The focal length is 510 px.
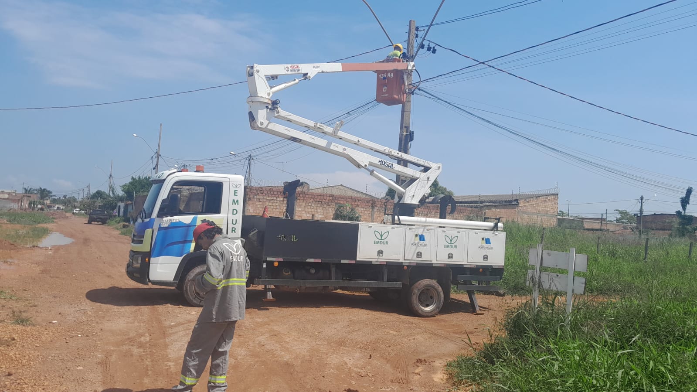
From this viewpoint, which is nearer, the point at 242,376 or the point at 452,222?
the point at 242,376

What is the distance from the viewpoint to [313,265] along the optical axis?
32.8ft

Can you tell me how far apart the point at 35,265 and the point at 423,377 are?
1280cm

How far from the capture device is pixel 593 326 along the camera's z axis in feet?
19.3

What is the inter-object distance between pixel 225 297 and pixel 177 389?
95 centimetres

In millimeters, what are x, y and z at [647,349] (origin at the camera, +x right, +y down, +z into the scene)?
(2967, 1520, 5109)

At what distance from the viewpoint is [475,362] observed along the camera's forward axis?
6121mm

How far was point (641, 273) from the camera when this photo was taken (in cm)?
1445

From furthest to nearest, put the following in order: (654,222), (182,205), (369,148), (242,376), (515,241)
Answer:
(654,222) > (515,241) > (369,148) > (182,205) > (242,376)

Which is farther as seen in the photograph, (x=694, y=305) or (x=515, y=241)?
(x=515, y=241)

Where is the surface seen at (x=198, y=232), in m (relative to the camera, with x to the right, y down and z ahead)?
(-1.49, 0.36, 5.14)

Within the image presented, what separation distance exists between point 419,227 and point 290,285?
2848 millimetres

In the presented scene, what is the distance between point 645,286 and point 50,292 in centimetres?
1079

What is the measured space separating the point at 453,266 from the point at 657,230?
31.8 m

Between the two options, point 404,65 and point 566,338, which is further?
point 404,65

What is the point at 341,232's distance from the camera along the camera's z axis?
387 inches

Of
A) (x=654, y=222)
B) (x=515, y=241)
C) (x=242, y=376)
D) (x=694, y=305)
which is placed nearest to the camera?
(x=242, y=376)

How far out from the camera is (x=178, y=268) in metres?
9.25

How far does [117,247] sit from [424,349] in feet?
61.6

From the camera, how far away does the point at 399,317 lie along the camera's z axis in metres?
10.2

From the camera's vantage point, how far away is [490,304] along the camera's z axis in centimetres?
1295

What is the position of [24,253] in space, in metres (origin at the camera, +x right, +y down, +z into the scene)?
(-11.40, 2.01, 18.09)

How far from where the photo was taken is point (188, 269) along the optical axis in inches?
372
